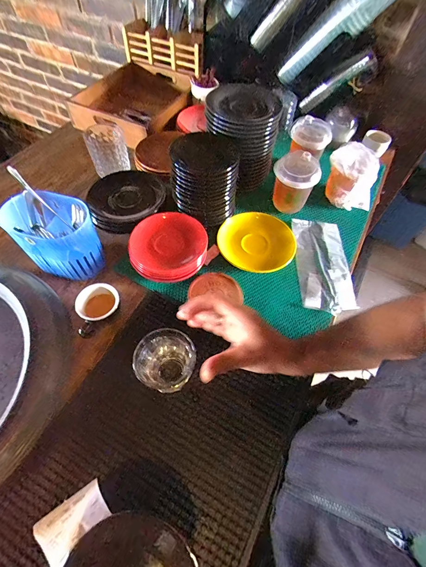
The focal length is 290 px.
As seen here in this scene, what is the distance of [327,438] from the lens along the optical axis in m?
0.331

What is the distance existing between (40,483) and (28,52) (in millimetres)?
1635

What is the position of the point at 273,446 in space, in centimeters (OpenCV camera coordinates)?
(8.2, 22.1, 39.3)

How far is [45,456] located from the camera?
1.423 feet

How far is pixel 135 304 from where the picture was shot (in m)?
0.501

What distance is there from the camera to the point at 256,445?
39.6 centimetres

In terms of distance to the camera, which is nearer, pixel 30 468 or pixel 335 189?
pixel 30 468

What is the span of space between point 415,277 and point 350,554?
2.507 m

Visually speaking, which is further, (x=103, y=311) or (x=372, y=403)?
(x=103, y=311)

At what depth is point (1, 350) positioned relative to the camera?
42.6 centimetres

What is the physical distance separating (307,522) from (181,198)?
1.644 ft

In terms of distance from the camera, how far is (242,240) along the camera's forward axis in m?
0.582

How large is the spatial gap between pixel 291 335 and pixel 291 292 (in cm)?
8.3

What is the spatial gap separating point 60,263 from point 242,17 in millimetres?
735

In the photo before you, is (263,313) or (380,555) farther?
(263,313)

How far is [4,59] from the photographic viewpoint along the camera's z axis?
1346 millimetres

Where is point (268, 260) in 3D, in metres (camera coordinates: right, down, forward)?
(0.110, -0.046, 0.573)

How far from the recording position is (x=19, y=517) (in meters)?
0.403

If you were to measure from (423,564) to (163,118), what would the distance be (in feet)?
3.133

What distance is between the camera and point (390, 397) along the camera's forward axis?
0.293 metres

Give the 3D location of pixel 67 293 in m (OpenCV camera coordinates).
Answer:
(-0.261, 0.018, 0.518)

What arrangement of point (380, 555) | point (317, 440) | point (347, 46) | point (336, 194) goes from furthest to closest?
point (347, 46) > point (336, 194) > point (317, 440) > point (380, 555)

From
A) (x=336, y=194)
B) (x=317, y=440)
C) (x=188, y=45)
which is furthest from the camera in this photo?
(x=188, y=45)
